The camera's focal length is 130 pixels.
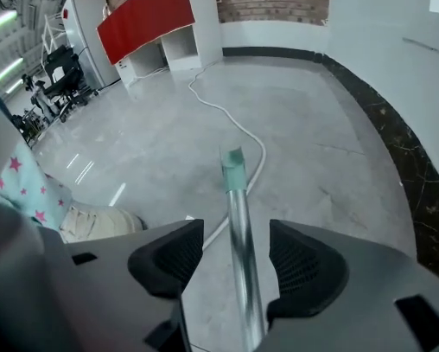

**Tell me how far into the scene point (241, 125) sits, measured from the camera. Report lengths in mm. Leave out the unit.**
323

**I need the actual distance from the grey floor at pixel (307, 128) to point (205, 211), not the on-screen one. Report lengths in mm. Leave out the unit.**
315

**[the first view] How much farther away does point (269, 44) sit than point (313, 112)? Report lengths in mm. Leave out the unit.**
466

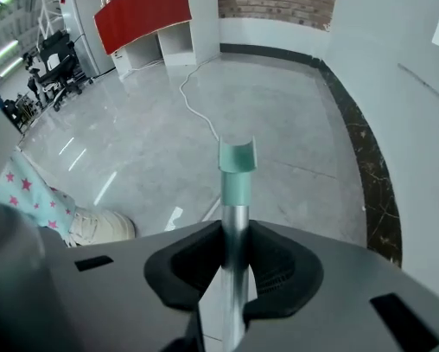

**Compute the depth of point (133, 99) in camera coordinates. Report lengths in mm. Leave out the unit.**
589

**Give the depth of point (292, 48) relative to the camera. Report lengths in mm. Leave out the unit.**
707

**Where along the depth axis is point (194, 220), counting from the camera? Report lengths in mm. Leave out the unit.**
274

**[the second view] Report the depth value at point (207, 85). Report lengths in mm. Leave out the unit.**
570

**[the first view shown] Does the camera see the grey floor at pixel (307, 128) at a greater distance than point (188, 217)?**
Yep

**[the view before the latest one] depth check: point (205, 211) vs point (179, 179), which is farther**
point (179, 179)

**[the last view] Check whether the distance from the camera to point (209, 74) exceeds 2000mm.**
Nope

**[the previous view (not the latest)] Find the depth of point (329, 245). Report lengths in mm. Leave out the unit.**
47

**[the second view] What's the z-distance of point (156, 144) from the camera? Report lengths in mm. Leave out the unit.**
393

